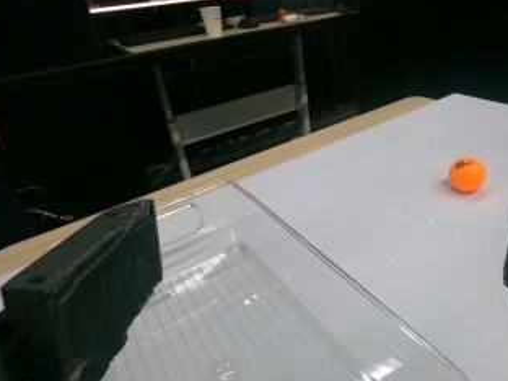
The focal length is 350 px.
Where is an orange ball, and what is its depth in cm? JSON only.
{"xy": [468, 168], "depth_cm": 39.9}
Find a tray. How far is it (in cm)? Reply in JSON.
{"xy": [256, 316], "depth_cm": 29.3}
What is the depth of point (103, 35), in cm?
140.3
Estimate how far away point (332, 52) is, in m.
2.272
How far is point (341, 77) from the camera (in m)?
2.412
